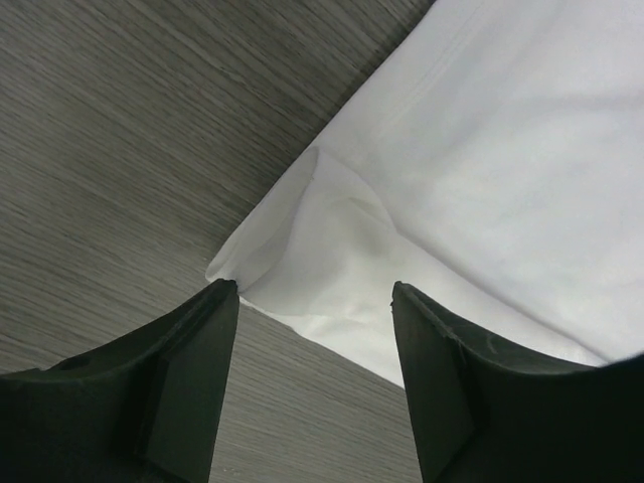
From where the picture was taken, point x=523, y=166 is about 176 millimetres away.
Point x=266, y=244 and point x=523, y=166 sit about 119 millimetres from each other.
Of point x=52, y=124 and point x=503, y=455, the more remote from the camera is point x=52, y=124.
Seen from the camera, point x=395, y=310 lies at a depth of 144 millimetres.
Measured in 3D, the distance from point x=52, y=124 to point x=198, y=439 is 118 millimetres.
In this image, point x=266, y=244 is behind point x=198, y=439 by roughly 62 millimetres.
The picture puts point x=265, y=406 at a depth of 215 millimetres.
